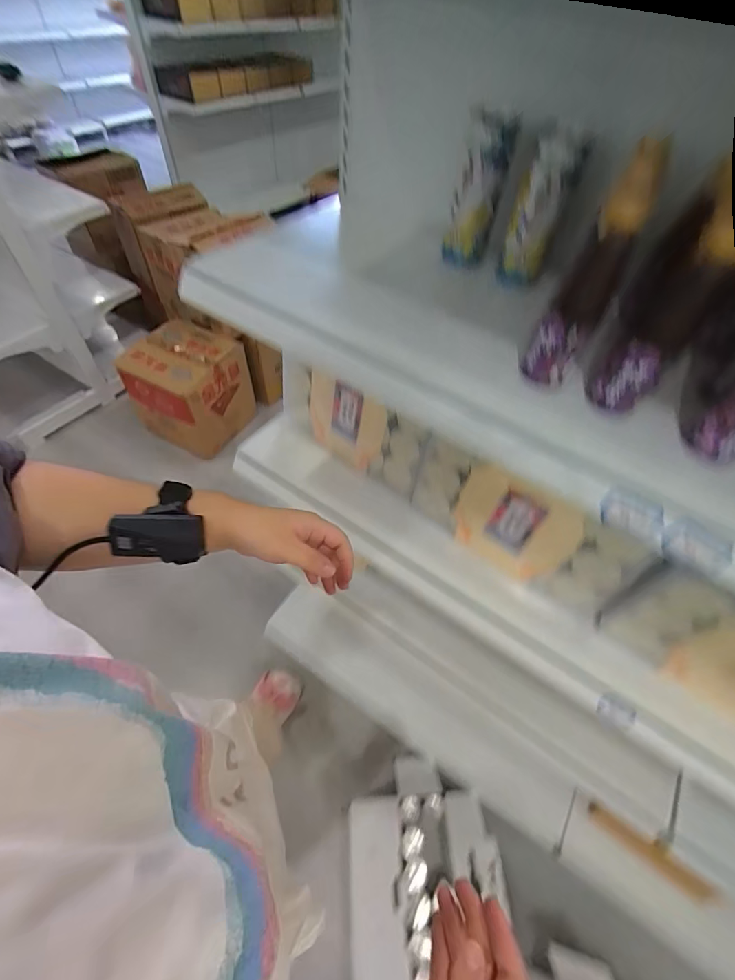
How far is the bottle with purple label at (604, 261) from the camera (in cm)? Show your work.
Opposite edges: (669, 137), (535, 384)
Real size ≈ 20.5 cm
Size in the image = √((669 − 535)² + (384 − 137)²) = 281 px
Focal length ≈ 410 px
Depth = focal length × real size / size in the image = 410 × 20.5 / 281 = 29.9 cm
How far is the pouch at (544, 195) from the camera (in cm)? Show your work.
Opposite edges: (570, 128), (506, 284)
Real size ≈ 17.2 cm
Size in the image = √((570 − 506)² + (284 − 128)²) = 169 px
Depth = focal length × real size / size in the image = 410 × 17.2 / 169 = 41.7 cm
